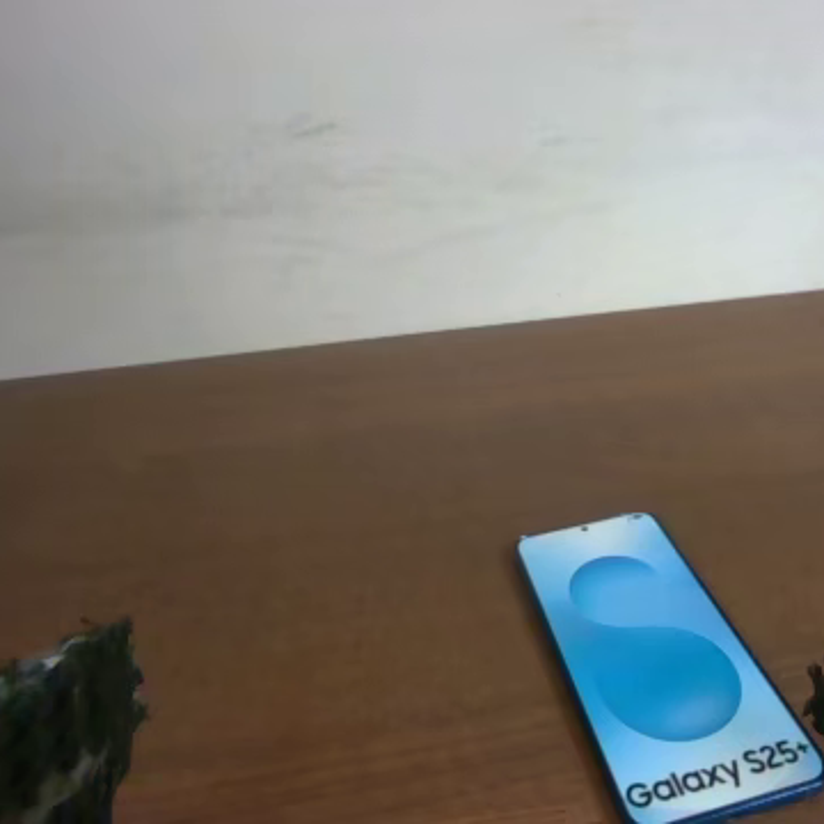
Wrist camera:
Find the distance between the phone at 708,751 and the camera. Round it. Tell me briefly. The phone at 708,751 is at a depth of 27cm.
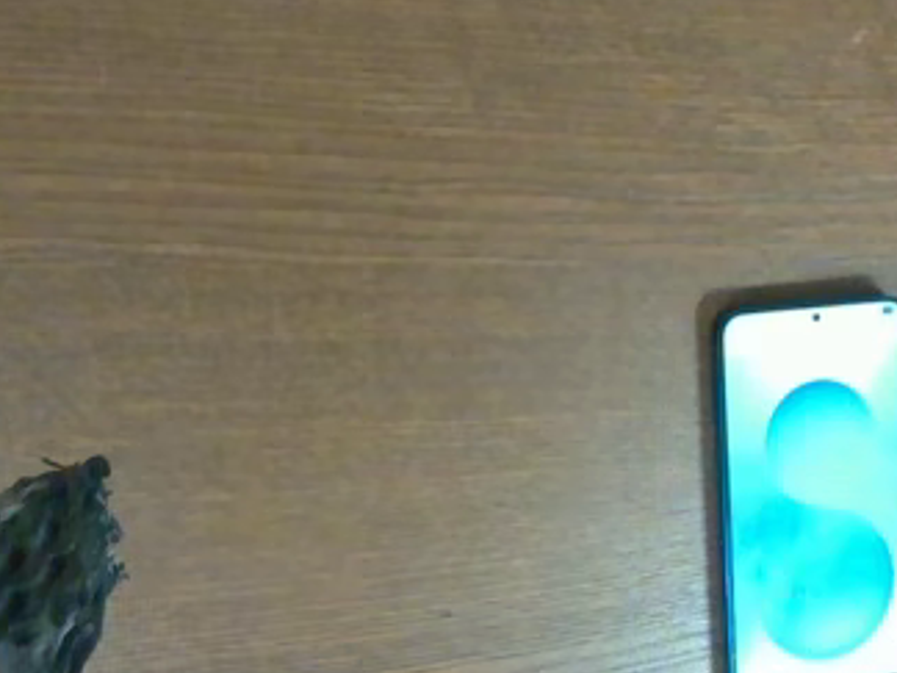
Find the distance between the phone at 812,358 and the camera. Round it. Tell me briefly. The phone at 812,358 is at a depth of 32cm.
